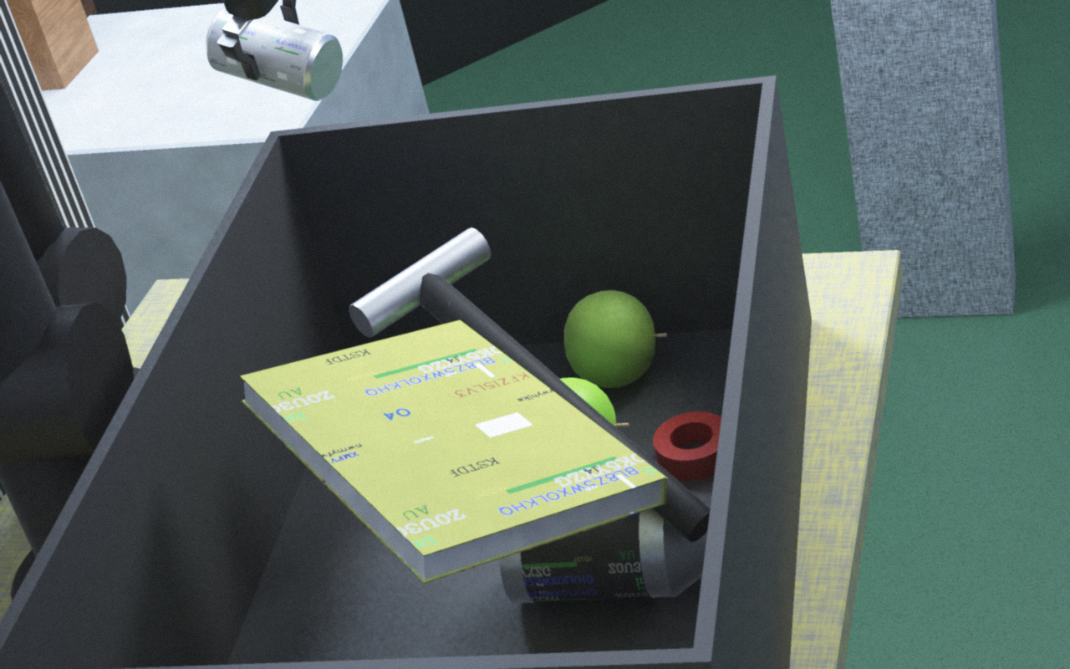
(1) what is distance of the can at (282, 56) to the camera
Solution: 1.8 m.
(2) Which sits further from the lens, the point at (832, 121) or the point at (794, 395)?
Solution: The point at (832, 121).
(3) distance from camera to the book at (450, 448)?
Solution: 1.1 m.
(4) how far apart the point at (263, 35) and the point at (265, 457)
Solution: 0.6 m.
(5) Which one is closer to the lens, the point at (263, 35) or the point at (265, 457), in this image?
Solution: The point at (265, 457).
(6) How far is the point at (292, 219) from me, looking through this camera?
Solution: 1.5 m.
